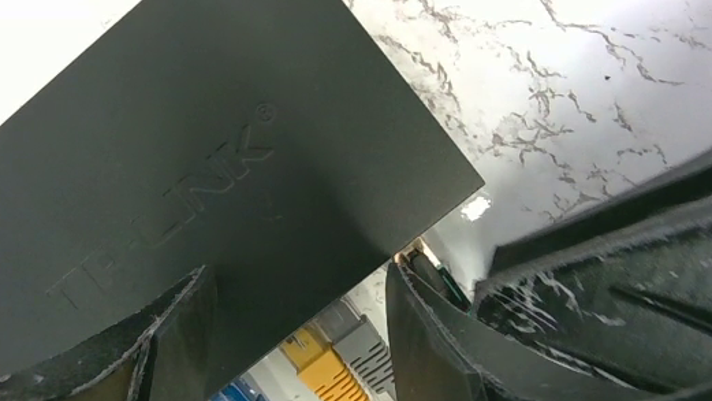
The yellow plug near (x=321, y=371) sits 35 mm from the gripper's fingertips.
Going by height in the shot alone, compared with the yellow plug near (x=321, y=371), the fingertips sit higher.
